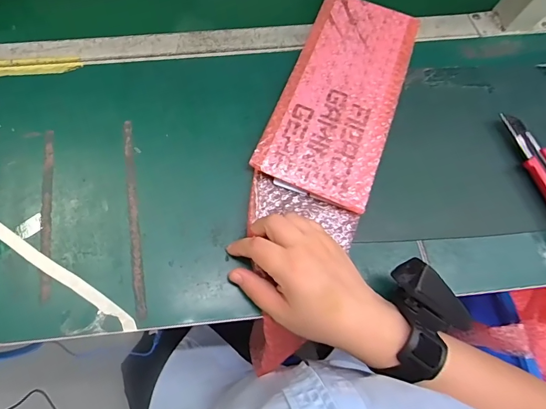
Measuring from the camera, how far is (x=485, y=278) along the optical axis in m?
0.422

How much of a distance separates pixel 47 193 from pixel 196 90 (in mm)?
200

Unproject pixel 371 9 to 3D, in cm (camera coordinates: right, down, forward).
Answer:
(12.1, -24.9, 49.4)

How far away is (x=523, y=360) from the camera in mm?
800

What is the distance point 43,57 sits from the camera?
1.317 feet

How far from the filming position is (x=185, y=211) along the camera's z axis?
38.2 centimetres

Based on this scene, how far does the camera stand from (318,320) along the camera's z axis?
0.333 metres

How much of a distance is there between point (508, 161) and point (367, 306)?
25.0 cm

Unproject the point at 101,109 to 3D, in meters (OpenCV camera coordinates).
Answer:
(-0.192, -0.107, 0.394)

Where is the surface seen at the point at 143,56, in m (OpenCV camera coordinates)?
(-0.155, -0.178, 0.426)

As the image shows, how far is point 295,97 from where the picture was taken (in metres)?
0.432

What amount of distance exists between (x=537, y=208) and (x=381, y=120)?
0.177 meters

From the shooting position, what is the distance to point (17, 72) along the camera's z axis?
0.393m

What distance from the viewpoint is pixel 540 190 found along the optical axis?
1.468 feet

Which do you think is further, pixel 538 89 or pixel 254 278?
pixel 538 89

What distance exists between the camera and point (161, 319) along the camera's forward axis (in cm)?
35.0

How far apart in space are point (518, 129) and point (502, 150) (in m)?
0.028

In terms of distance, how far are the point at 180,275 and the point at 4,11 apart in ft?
1.545

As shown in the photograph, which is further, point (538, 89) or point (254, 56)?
point (538, 89)

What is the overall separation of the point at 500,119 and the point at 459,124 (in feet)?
0.125

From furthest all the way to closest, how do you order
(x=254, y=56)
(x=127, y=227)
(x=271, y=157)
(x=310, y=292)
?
(x=254, y=56) > (x=271, y=157) > (x=127, y=227) > (x=310, y=292)

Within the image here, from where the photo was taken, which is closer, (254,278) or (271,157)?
(254,278)

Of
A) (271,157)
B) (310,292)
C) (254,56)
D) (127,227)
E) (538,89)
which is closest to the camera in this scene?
(310,292)
